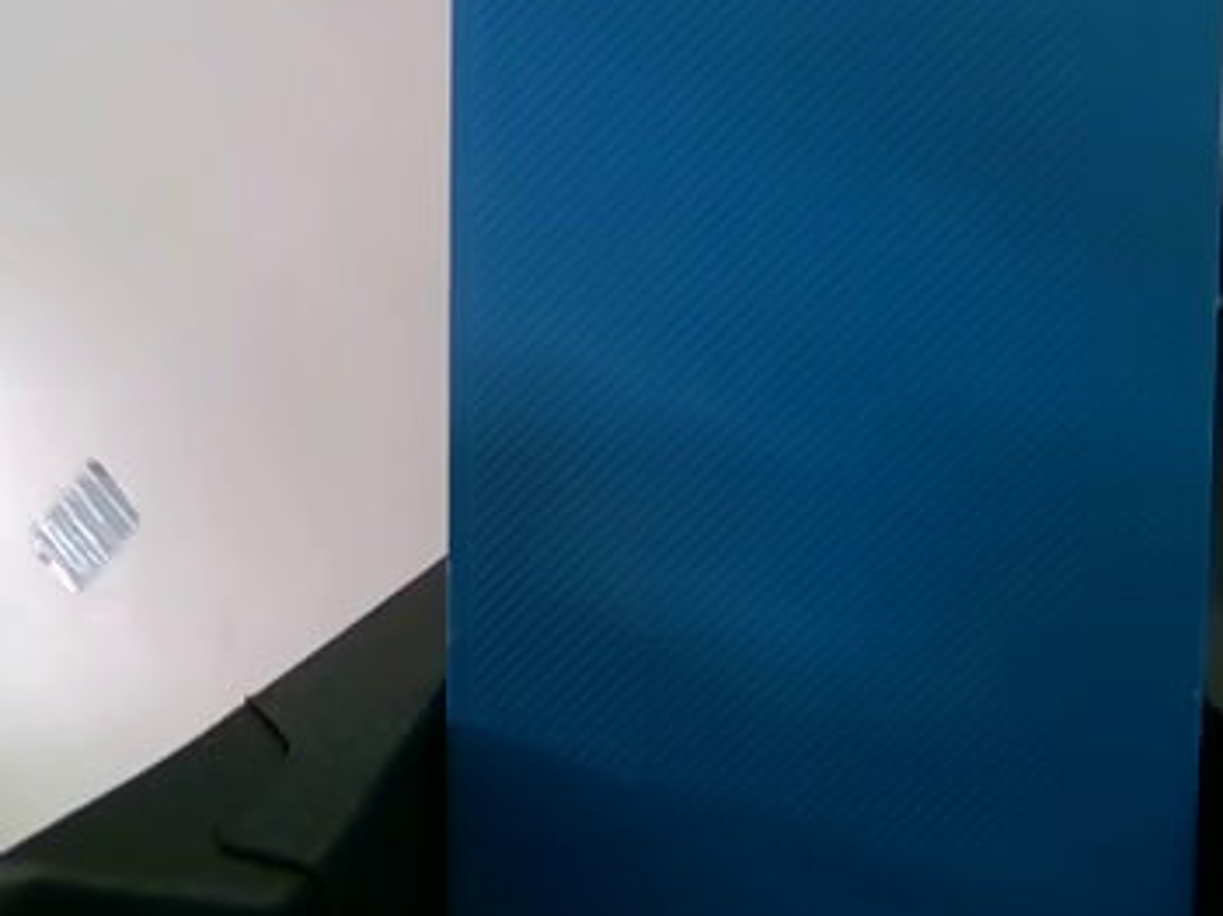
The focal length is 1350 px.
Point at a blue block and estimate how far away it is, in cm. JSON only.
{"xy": [837, 207], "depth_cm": 7.1}
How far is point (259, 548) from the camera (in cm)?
29.7
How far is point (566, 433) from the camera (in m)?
0.07
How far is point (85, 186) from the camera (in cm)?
36.6
